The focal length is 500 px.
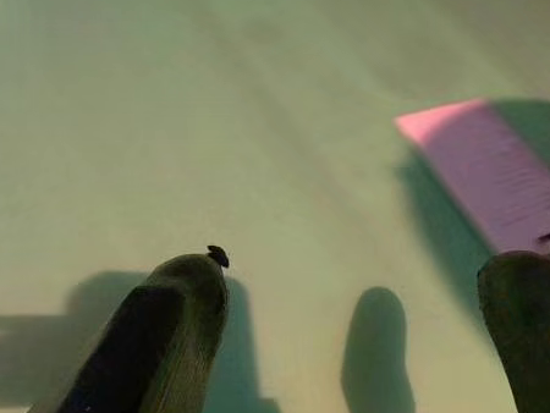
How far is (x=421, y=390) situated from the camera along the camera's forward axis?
14.2 cm

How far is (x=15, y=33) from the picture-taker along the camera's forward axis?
0.624ft

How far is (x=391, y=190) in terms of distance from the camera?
185mm

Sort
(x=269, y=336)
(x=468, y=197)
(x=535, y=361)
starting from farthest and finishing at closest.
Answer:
(x=468, y=197)
(x=269, y=336)
(x=535, y=361)

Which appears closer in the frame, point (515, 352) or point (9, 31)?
point (515, 352)

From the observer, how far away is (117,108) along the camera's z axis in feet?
0.59

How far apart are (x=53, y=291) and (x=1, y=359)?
21 mm

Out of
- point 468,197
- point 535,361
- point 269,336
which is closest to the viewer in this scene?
point 535,361

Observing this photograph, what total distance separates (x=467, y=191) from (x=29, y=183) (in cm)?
15.2

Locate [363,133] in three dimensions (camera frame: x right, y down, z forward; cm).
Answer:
(3.6, -2.9, 19.8)

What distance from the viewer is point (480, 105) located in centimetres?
22.2

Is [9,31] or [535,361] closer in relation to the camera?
[535,361]

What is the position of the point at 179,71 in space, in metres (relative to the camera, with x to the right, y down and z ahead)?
(-0.036, -0.052, 0.197)

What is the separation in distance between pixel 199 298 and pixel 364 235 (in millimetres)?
95

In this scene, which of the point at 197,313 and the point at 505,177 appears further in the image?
the point at 505,177

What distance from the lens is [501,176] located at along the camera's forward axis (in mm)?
195

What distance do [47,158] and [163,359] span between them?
11.8 centimetres

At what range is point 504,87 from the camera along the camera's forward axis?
0.769 feet

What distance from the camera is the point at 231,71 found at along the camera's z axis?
203 millimetres

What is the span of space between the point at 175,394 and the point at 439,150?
0.520 ft

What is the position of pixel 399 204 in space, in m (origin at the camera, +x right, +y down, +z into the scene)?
(0.046, -0.001, 0.181)

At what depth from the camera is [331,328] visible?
0.15m
